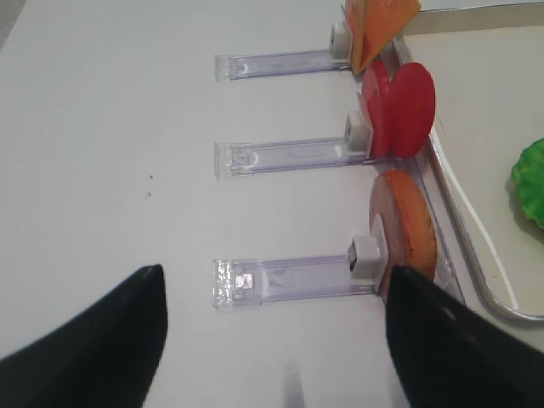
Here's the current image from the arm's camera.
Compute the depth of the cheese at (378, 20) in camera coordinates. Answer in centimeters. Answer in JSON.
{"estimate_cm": 42.0}
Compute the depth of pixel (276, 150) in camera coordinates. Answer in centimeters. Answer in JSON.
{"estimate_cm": 40.9}
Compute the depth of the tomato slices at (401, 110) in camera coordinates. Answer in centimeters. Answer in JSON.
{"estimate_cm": 34.2}
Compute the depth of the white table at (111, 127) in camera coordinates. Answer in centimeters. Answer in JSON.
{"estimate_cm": 43.9}
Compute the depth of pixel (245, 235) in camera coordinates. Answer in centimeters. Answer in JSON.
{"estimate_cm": 35.7}
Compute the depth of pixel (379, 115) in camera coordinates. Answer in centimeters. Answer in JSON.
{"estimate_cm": 34.6}
